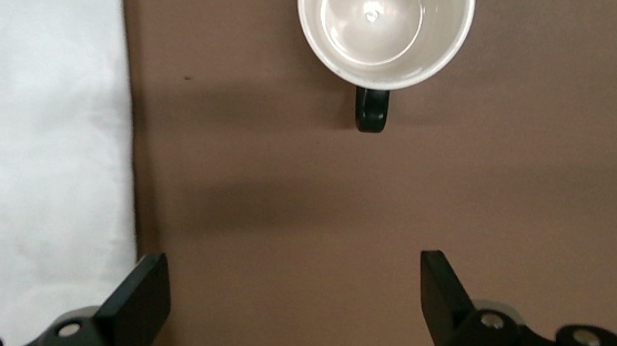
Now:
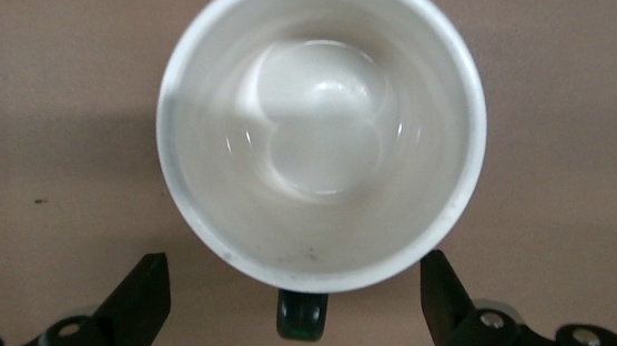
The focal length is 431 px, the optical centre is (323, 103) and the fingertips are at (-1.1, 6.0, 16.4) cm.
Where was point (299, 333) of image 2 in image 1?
[370, 125]
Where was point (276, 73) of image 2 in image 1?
out of view
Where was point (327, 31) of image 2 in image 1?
out of view
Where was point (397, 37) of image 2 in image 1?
out of view
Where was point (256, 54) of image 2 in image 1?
out of view
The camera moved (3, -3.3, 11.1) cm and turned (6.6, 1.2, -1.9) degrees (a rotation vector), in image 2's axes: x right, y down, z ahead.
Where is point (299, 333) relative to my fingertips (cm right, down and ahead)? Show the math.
Match in image 1: (370, 125)
Lens distortion: small
With the camera's turn undone = (370, 125) rotated by (-6.6, -1.2, 1.9) degrees = (360, 177)
Parallax in y = 177 − 333 = -156 px
Pixels from centre = 177 − 103 = 74 px
Depth = (focal length × move down − pixels from centre × move ahead) ÷ parallax = (431 × (-3.3) − 74 × 11.1) ÷ (-156) = (-1422.3 − 821.4) ÷ (-156) = -2243.7 ÷ (-156) = 14.4 cm
Right of the camera = (x − centre x) × depth ÷ focal length = (299 − 323) × 14.4 ÷ 431 = -0.8 cm
Down from the camera = (y − centre y) × depth ÷ focal length = (333 − 103) × 14.4 ÷ 431 = 7.7 cm
Offset = (right, down, depth) − fingertips = (-0.8, 7.7, 14.4) − (-1.1, 6.0, 16.4) = (0.3, 1.7, -2.0) cm
Between the fingers? maybe
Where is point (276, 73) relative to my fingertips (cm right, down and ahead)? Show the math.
Match in image 1: out of view, so can't triangulate
Depth by eye ≈ 19.7 cm
Right of the camera = (x − centre x) × depth ÷ focal length = (276 − 323) × 19.7 ÷ 431 = -2.1 cm
Down from the camera = (y − centre y) × depth ÷ focal length = (73 − 103) × 19.7 ÷ 431 = -1.4 cm
Offset = (right, down, depth) − fingertips = (-2.1, -1.4, 19.7) − (-1.1, 6.0, 16.4) = (-1.0, -7.4, 3.3) cm
Between the fingers? no
